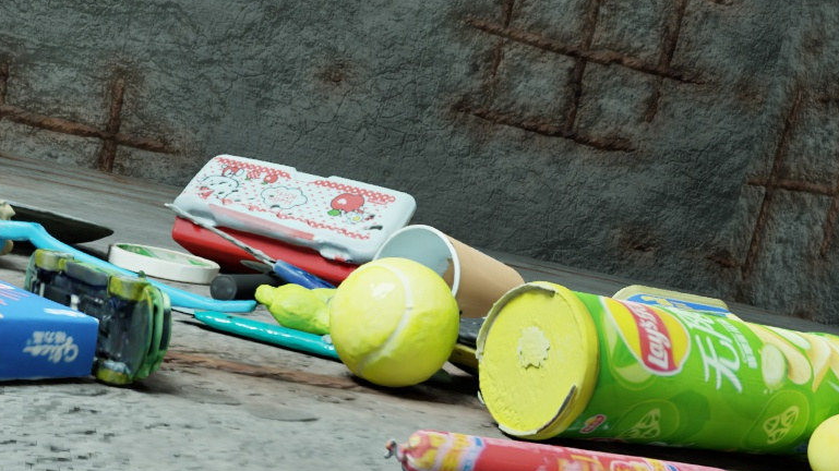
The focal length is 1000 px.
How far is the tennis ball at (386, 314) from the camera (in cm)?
50.4
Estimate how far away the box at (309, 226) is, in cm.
82.8
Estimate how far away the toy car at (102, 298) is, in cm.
41.7
